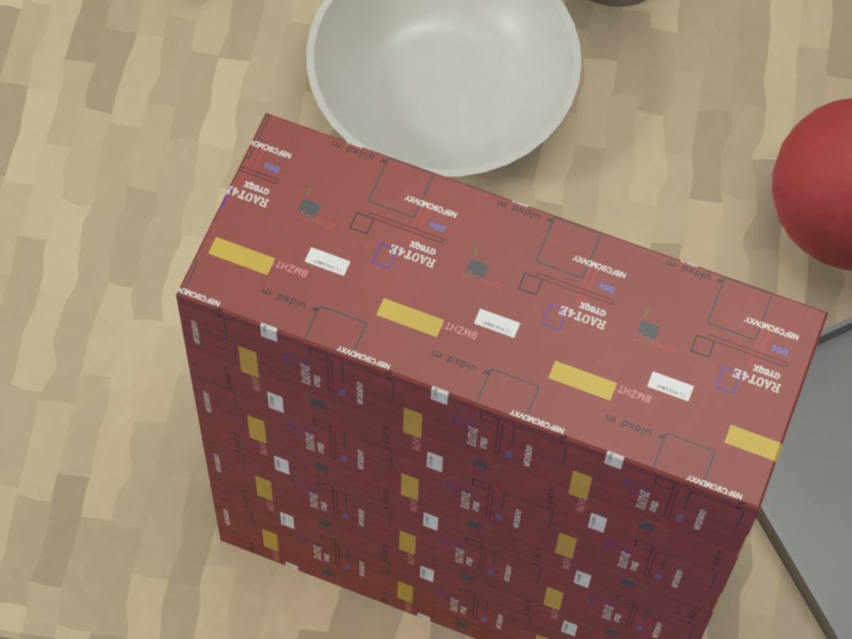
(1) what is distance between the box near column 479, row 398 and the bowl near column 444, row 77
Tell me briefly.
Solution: They're about 30.7 cm apart.
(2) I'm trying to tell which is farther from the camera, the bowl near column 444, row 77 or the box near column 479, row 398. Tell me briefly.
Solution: The bowl is the farther one.
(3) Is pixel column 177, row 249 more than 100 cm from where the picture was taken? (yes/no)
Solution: No
